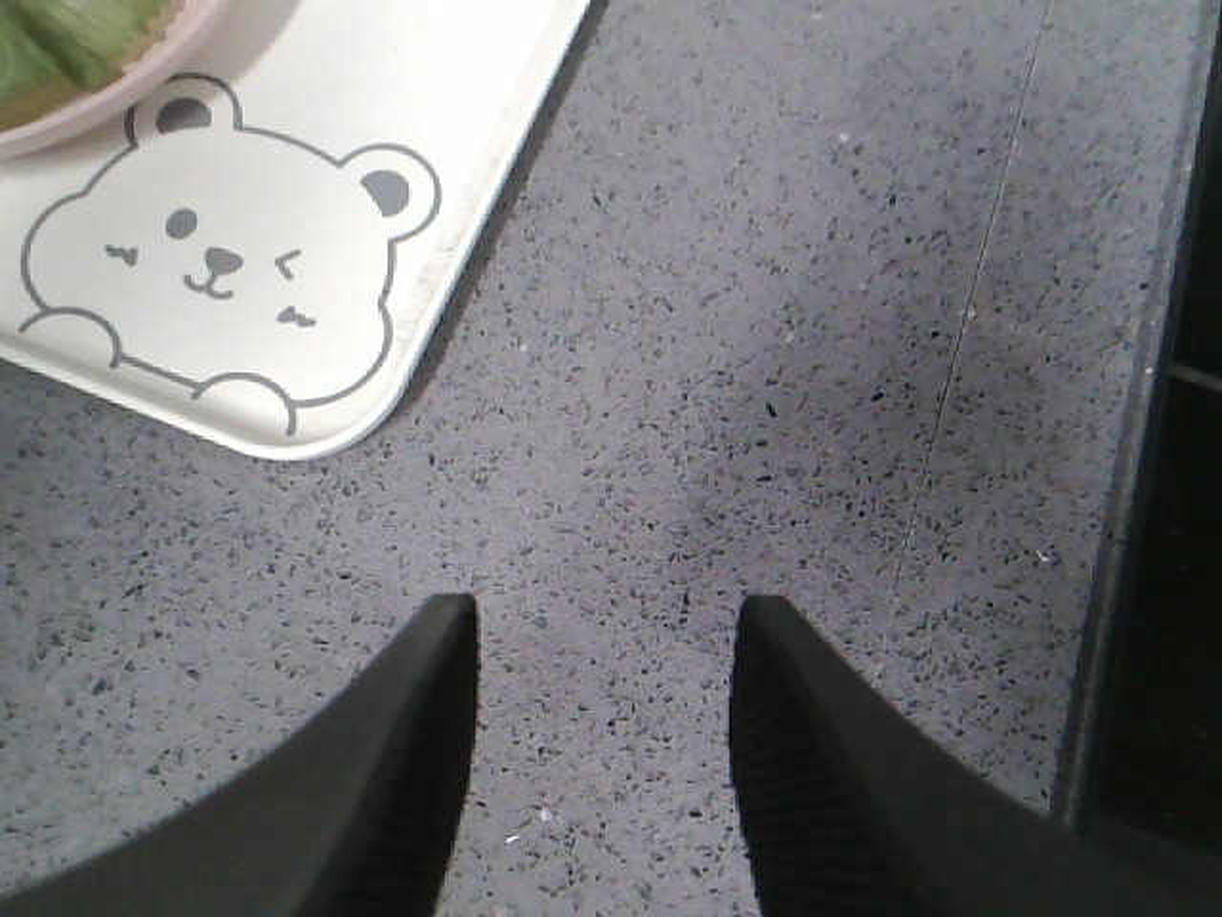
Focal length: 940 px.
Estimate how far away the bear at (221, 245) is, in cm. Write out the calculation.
Physical size ~ 10.3 cm
Edges: (76, 192), (386, 306)
Apparent size = sqrt((386 - 76)**2 + (306 - 192)**2) = 330 px
Depth = focal length * physical size / apparent size = 940 * 10.3 / 330 = 29.3 cm
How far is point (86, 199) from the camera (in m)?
0.293
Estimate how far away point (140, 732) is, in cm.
24.7
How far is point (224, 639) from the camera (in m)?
0.256
